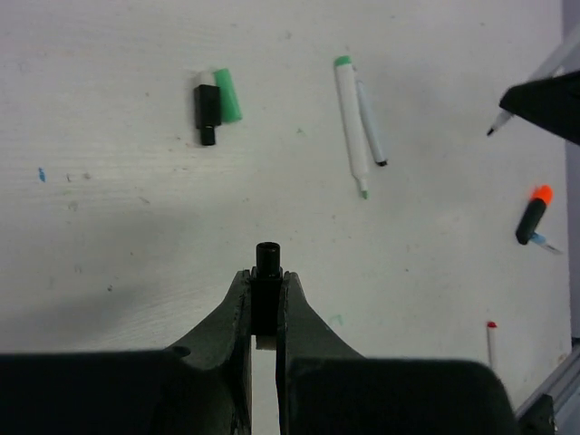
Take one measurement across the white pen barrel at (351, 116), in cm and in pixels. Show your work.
True span ≈ 9.9 cm
Edges: (343, 63), (363, 189)
Span in the image = √((363 − 343)² + (189 − 63)²) = 128 px
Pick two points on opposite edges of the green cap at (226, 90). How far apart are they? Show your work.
True span ≈ 3.0 cm
Edges: (223, 69), (232, 121)
Span in the image = √((232 − 223)² + (121 − 69)²) = 53 px
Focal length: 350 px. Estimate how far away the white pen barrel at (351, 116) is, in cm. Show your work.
Depth = focal length × true span ÷ span in the image = 350 × 9.9 ÷ 128 = 27.1 cm
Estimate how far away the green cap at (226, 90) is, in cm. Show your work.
Depth = focal length × true span ÷ span in the image = 350 × 3.0 ÷ 53 = 19.8 cm
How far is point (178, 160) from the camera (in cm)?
20.3
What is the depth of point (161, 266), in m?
0.20
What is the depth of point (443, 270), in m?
0.37
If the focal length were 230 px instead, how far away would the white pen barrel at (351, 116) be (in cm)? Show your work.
Depth = focal length × true span ÷ span in the image = 230 × 9.9 ÷ 128 = 17.8 cm
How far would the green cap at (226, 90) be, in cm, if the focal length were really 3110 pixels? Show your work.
Depth = focal length × true span ÷ span in the image = 3110 × 3.0 ÷ 53 = 176.0 cm
